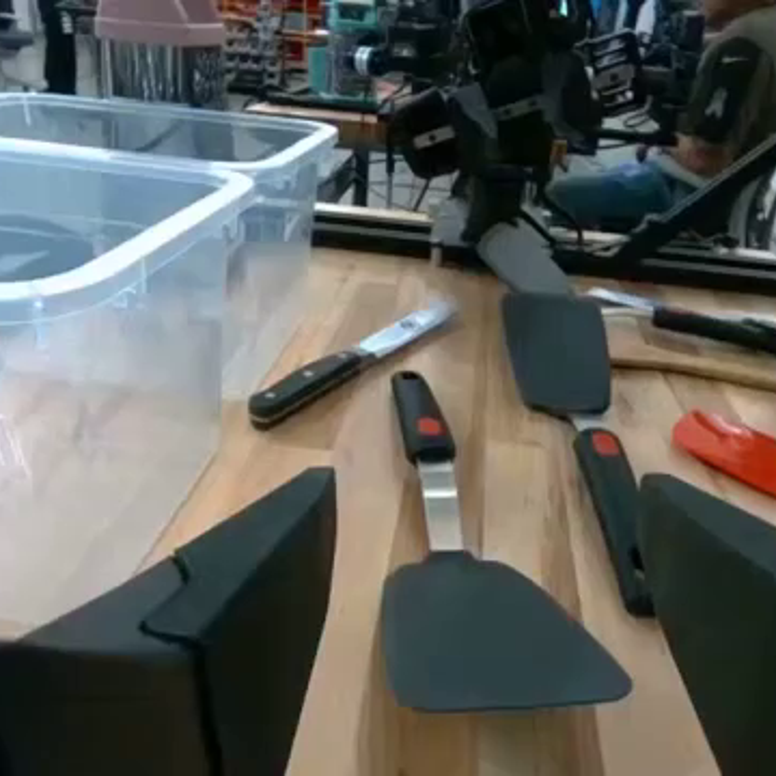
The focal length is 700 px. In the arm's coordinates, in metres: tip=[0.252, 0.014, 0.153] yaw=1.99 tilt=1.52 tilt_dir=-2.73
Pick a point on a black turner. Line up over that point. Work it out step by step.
Black turner: pixel (492, 626)
Going straight down, the gripper lands: below the image
Offset right in the image: about 0.023 m
Offset up in the image: about 0.121 m
Image right, in the arm's axes = (cos(yaw), sin(yaw)) = (cos(1.99), sin(1.99)) = (-0.407, 0.913)
Image up, in the arm's axes = (-sin(yaw), cos(yaw)) = (-0.913, -0.407)
Move = offset right * image right + offset up * image up = 0.023 * (-0.407, 0.913) + 0.121 * (-0.913, -0.407) = (-0.120, -0.028) m
Target = tip + move = (0.252, 0.014) + (-0.120, -0.028) = (0.132, -0.014) m
Length of the move = sqrt((-0.120)^2 + (-0.028)^2) = 0.123 m
Lined up before moving (within 0.02 m)? 0.123 >= 0.02, so no
